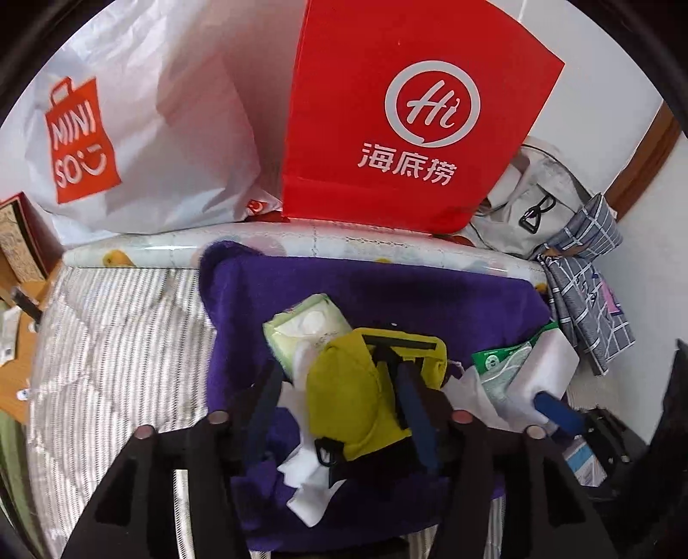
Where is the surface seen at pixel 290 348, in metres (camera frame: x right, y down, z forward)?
(-0.034, 0.033, 0.175)

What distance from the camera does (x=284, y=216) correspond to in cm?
27.0

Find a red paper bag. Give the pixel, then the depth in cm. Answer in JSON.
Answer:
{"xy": [408, 116], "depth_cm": 17.3}

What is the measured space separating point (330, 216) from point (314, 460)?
0.226 m

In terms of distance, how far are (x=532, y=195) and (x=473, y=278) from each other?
165mm

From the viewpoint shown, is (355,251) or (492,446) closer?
(492,446)

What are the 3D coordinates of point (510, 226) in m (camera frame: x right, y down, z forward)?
(0.229, -0.098, 0.292)

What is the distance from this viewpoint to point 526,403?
172 mm

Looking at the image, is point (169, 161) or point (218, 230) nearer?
point (169, 161)

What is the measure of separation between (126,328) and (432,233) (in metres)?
0.341

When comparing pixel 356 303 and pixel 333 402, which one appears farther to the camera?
pixel 356 303

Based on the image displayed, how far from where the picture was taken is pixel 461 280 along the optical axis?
24.0 cm

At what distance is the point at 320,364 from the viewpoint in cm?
12.7

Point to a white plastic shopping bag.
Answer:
(142, 120)

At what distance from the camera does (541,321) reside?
24.5cm

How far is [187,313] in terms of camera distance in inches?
7.77

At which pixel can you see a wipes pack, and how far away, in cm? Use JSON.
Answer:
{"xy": [305, 327], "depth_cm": 18.4}

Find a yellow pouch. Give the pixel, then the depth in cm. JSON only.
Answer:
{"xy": [365, 396], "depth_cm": 11.7}

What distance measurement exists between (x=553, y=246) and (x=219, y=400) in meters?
0.430

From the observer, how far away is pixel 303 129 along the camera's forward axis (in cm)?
18.5

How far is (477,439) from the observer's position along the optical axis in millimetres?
64
